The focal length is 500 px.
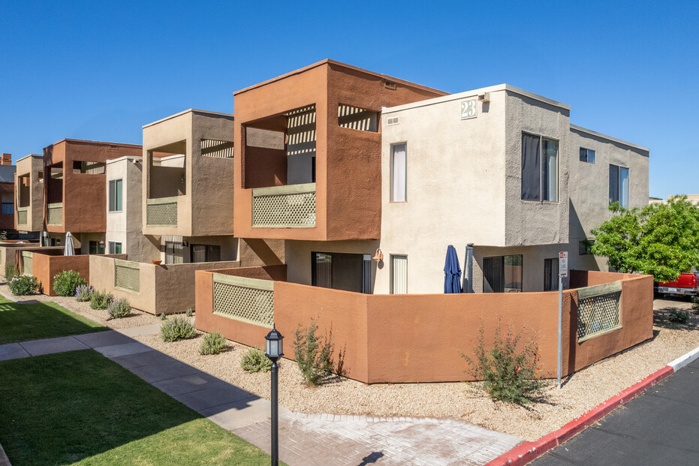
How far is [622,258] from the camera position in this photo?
15.0 metres

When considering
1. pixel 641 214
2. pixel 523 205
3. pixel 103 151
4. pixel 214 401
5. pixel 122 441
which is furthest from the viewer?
pixel 103 151

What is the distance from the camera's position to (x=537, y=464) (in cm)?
704

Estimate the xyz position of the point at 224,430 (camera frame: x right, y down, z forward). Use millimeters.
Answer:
(-1933, 3034, 7649)

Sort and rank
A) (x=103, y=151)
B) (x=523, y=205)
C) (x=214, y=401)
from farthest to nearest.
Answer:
1. (x=103, y=151)
2. (x=523, y=205)
3. (x=214, y=401)

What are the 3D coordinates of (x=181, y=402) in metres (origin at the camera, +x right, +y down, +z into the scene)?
(-3.01, 3.03, 8.84)

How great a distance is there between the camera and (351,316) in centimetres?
1009

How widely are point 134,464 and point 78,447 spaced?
1.05m

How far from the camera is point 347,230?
13051mm

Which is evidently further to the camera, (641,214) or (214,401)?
(641,214)

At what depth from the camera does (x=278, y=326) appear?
39.4 ft

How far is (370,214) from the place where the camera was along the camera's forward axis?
44.7 ft

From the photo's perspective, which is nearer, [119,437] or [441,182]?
[119,437]

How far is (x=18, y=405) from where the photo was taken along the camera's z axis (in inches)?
328

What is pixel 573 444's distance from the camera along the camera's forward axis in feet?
25.3

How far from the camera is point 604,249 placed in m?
15.4

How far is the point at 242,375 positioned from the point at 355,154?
6.16m

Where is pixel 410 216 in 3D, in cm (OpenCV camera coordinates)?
(159, -44, 1320)

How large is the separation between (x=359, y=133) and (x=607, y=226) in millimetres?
8477

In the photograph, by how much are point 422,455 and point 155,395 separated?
16.6ft

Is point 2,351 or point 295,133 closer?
point 2,351

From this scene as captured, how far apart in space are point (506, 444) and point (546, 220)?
22.3 ft

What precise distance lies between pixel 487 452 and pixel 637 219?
11356 millimetres
